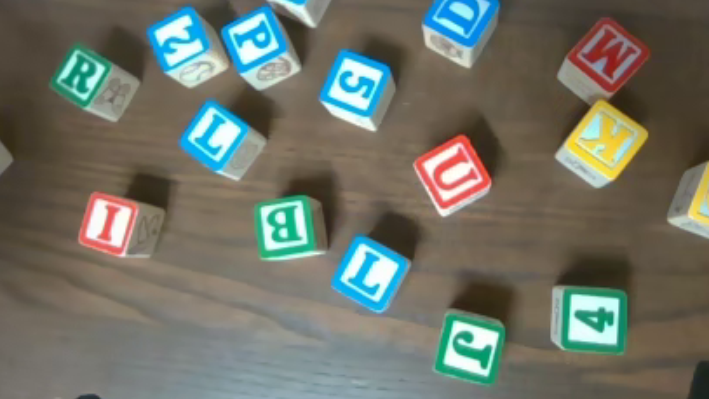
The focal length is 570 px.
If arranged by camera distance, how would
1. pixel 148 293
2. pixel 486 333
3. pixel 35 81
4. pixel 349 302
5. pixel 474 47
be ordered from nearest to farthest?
pixel 486 333, pixel 474 47, pixel 349 302, pixel 148 293, pixel 35 81

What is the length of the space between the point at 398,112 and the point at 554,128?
8.8cm

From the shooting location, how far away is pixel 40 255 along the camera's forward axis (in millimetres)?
357

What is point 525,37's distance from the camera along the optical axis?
1.044 feet

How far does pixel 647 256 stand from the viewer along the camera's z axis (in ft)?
0.96

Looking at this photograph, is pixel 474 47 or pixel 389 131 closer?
pixel 474 47

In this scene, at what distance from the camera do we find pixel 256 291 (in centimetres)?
32.9

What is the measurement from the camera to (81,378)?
13.48 inches

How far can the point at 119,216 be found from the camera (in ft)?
1.04

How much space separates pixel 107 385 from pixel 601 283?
291 mm

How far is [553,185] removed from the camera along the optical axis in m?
0.31

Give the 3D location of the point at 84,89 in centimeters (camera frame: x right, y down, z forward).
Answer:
(-15.3, -6.2, 32.9)

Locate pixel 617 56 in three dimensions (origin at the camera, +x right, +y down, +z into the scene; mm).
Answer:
(132, -71, 278)

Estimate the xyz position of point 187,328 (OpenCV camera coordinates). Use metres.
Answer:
(-0.098, 0.076, 0.334)

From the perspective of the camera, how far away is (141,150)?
1.157ft

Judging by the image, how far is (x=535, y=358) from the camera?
0.30 meters

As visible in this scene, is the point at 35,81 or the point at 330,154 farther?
the point at 35,81

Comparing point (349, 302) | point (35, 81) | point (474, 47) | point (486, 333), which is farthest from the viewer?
point (35, 81)

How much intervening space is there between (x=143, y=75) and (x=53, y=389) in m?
0.20

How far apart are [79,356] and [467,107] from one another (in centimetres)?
27.4

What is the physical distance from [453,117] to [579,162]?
0.243 ft

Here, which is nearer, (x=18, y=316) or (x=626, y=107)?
(x=626, y=107)

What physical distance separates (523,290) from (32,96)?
326 mm
